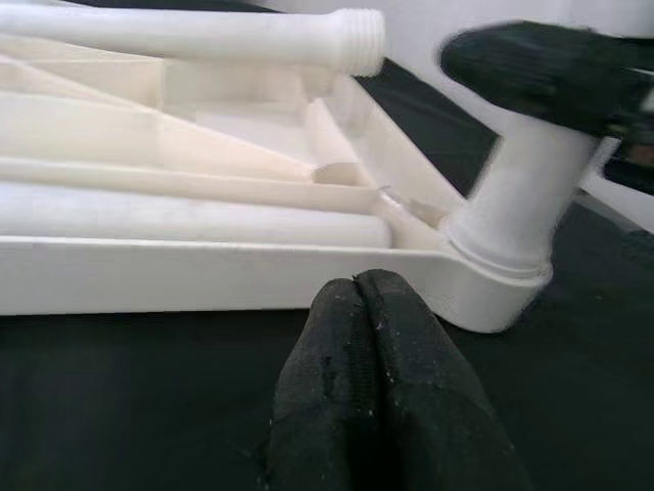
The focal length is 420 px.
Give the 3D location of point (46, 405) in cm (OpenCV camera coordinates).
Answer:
(-9.5, 5.3, 14.1)

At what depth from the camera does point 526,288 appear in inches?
7.76

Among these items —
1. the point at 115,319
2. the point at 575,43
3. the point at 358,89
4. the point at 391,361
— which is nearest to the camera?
the point at 391,361

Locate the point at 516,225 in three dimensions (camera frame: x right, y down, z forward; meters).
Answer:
(0.080, -0.009, 0.183)

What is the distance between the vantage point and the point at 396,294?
0.258ft

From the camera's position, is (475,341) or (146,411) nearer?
(146,411)

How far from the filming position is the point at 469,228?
196mm

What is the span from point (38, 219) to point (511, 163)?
7.30 inches

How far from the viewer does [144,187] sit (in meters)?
0.192

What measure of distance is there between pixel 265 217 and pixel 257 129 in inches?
6.84

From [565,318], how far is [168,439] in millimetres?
219

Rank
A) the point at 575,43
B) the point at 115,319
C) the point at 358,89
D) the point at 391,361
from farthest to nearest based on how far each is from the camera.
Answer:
the point at 358,89 → the point at 115,319 → the point at 575,43 → the point at 391,361

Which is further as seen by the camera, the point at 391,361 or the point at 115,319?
the point at 115,319

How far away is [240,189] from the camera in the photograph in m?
0.201

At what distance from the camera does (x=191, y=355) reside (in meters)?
0.168

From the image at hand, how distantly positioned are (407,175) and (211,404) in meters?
0.193

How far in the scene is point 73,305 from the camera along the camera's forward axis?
16.6cm

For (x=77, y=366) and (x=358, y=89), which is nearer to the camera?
(x=77, y=366)

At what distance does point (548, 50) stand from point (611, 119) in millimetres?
31

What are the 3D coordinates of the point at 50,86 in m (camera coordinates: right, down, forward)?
(-0.172, -0.098, 0.258)

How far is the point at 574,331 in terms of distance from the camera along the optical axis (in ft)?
0.780

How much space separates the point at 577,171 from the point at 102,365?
19.6 cm

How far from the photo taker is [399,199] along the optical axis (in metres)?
0.224
